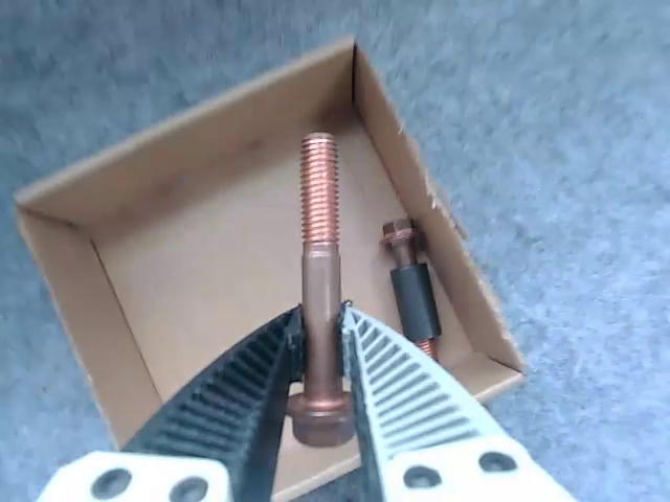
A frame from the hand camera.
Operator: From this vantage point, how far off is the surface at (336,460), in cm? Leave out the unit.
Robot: 18.2
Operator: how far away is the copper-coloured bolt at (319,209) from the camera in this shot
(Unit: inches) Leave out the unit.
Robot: 4.7
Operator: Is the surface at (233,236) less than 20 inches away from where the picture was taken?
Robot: Yes
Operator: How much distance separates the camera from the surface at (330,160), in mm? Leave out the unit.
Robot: 122
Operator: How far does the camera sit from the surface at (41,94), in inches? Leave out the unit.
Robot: 10.0
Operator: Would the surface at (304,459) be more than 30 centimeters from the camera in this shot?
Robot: No
